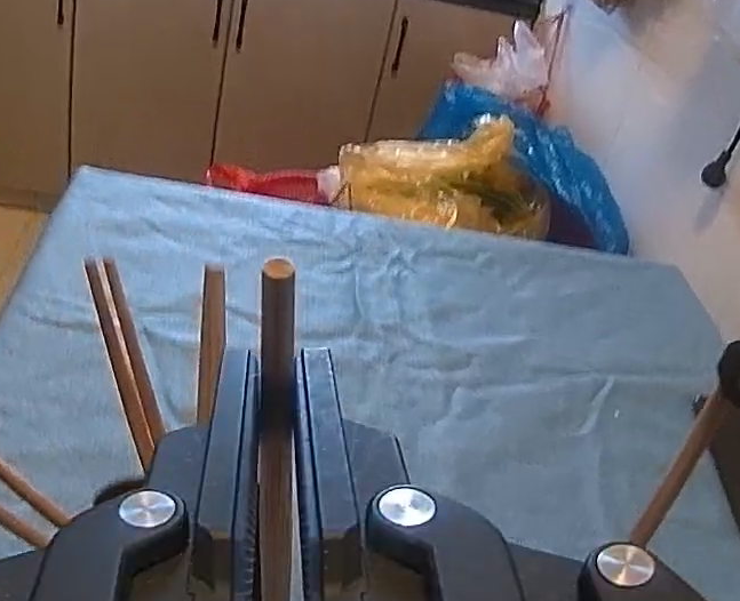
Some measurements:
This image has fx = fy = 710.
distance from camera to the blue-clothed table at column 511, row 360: 611 mm
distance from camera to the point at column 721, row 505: 523 mm
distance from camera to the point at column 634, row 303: 734 mm
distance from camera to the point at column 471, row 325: 638 mm
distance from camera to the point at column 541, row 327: 661 mm
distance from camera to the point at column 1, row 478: 225 mm
